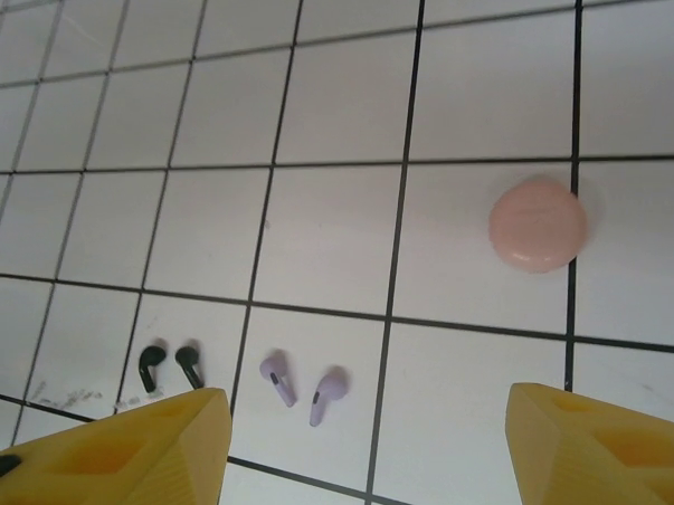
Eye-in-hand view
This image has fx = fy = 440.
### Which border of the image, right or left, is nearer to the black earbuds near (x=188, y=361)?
Left.

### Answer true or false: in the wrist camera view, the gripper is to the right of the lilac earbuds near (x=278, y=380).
True.

